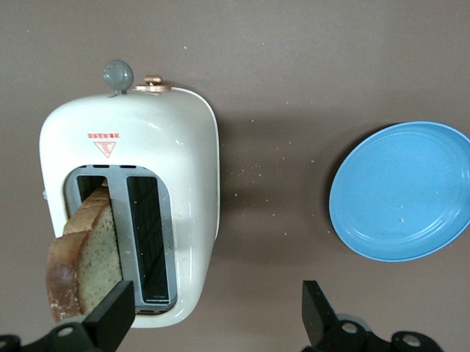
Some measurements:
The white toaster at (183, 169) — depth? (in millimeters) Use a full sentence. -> The camera depth at the white toaster at (183, 169) is 225 millimetres.
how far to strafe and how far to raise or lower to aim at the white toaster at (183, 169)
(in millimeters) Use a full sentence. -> In the plane perpendicular to the gripper's axis, the tool must move to align with the white toaster at (183, 169) by 32 millimetres left and 64 millimetres up.
